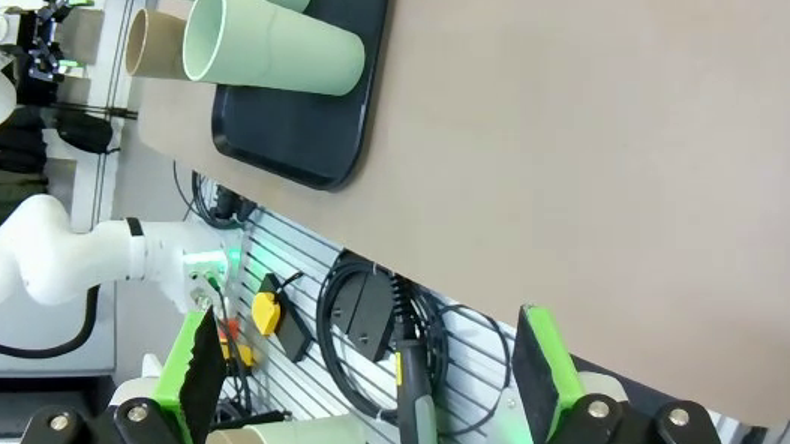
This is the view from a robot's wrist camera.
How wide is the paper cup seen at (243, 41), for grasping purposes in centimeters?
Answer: 7.3
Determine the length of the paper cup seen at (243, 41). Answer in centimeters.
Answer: 17.2
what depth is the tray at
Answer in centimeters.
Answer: 60.7
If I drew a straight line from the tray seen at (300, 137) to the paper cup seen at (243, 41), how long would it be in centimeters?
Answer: 19.0
